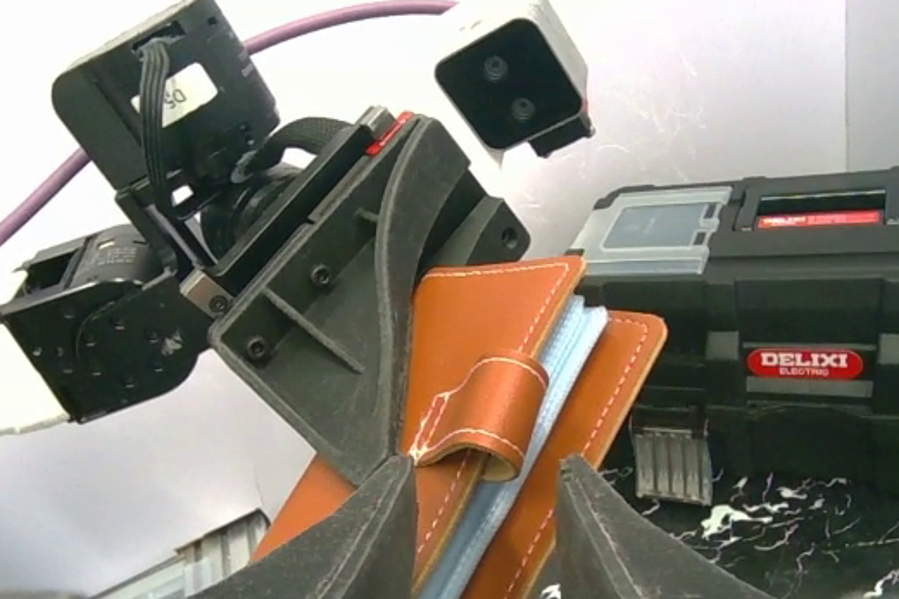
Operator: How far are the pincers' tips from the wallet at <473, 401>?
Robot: 14 millimetres
